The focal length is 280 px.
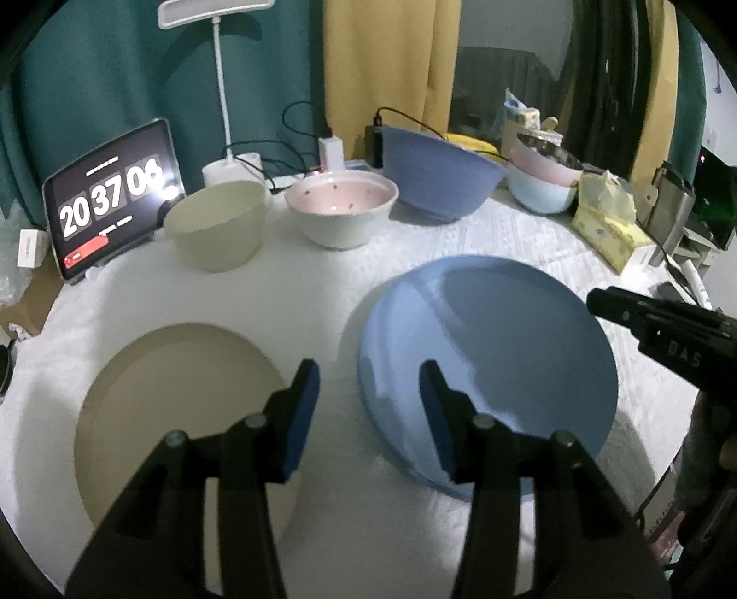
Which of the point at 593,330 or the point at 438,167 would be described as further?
the point at 438,167

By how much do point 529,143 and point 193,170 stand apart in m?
0.541

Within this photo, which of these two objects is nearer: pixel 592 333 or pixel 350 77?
pixel 592 333

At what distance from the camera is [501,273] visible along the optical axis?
0.707 ft

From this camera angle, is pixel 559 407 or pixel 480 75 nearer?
pixel 559 407

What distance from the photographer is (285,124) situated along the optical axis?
38.3 centimetres

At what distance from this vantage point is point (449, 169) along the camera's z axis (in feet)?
0.833

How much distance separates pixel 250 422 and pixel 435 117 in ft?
1.713

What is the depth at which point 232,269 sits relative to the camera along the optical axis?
0.278 m

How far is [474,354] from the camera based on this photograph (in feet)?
0.631

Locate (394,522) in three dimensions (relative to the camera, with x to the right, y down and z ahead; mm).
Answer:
(16, 128, 123)

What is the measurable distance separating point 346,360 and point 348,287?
0.079m

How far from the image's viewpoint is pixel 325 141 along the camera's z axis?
1.167ft

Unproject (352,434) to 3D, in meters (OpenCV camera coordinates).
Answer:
(-0.009, 0.086, 0.163)

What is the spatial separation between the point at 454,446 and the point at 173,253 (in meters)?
0.373

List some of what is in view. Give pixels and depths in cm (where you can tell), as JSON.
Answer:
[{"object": "desk lamp", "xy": [222, 92], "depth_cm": 27.5}, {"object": "blue plate", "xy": [498, 350], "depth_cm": 19.2}, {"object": "beige bowl", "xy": [217, 224]}, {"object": "beige plate", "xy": [175, 415], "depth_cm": 15.8}, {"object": "large blue bowl", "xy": [438, 173], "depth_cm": 26.1}, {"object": "pink-and-white bowl", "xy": [341, 212]}]

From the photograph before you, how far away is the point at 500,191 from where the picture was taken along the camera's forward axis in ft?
1.385

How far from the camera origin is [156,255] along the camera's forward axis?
0.981 feet
